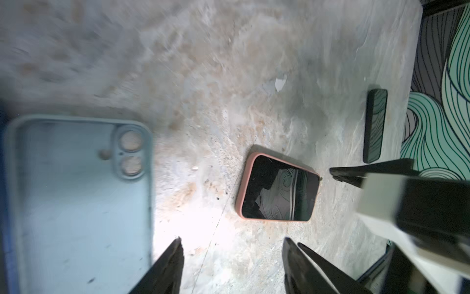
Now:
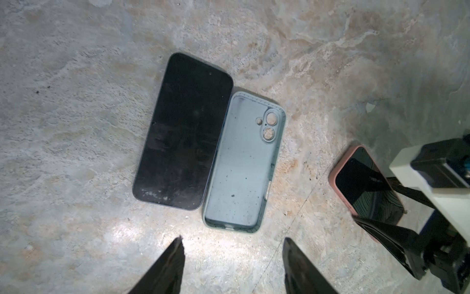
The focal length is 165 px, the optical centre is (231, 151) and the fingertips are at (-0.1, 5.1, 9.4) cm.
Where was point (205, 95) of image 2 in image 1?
out of view
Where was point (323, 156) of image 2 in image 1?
[230, 164]
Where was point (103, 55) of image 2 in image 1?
out of view
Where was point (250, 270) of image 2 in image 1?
out of view
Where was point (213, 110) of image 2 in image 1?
out of view
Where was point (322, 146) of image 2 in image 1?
[226, 152]
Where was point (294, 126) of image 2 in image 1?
[177, 139]
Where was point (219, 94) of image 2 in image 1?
out of view
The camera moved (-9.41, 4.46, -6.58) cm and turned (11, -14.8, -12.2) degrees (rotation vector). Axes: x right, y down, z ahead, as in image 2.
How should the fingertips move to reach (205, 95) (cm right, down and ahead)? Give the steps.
Same point in image 1: out of view, so can't triangulate
Estimated depth ≈ 18.0 cm
Right of the camera ≈ -2.8 cm
Down from the camera ≈ -5.6 cm
Offset = (right, down, depth) − fingertips = (-2.8, -5.6, 18.0) − (-0.1, 5.1, 9.4) = (-2.7, -10.7, 8.6) cm
Is that point where the fingertips would close? no
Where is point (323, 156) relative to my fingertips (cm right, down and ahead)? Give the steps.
Same point in image 1: (230, 164)
Lens distortion: small
With the camera's turn undone = (230, 164) rotated by (-11, 14.8, 12.2) degrees = (268, 202)
Parallax in x = 268 − 323 = -55 px
Pixels from centre = 268 − 231 = 37 px
Depth = (focal length × move right − pixels from centre × move ahead) ÷ parallax = (165 × (-9.41) − 37 × (-6.58)) ÷ (-55) = (-1552.65 − (-243.46)) ÷ (-55) = -1309.19 ÷ (-55) = 23.8 cm
Right of the camera = (x − centre x) × depth ÷ focal length = (323 − 231) × 23.8 ÷ 165 = 13.3 cm
Down from the camera = (y − centre y) × depth ÷ focal length = (156 − 151) × 23.8 ÷ 165 = 0.7 cm
Offset = (right, down, depth) − fingertips = (13.3, 0.7, 23.8) − (-0.1, 5.1, 9.4) = (13.4, -4.4, 14.4) cm
Is that point where the fingertips would close? no
